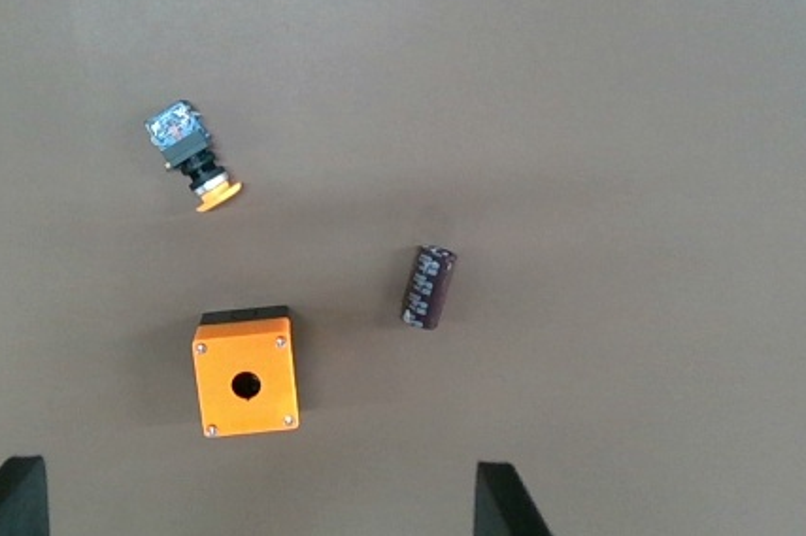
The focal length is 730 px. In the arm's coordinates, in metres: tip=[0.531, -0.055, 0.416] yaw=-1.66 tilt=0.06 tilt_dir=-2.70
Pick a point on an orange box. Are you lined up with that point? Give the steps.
Orange box: at (242, 348)
Going straight down, the gripper lands at: (281, 201)
Offset right in the image ≈ -0.029 m
Offset up in the image ≈ -0.099 m
Image right, in the arm's axes = (cos(yaw), sin(yaw)) = (cos(-1.66), sin(-1.66)) = (-0.089, -0.996)
Image up, in the arm's axes = (-sin(yaw), cos(yaw)) = (0.996, -0.089)
Move = offset right × image right + offset up × image up = -0.029 × (-0.089, -0.996) + (-0.099) × (0.996, -0.089) = (-0.096, 0.038) m
New position = tip + move = (0.531, -0.055) + (-0.096, 0.038) = (0.435, -0.017) m
Distance to move = √((-0.096)² + 0.038²) = 0.103 m
Lined up (within 0.02 m)? 0.103 ≥ 0.02, so no
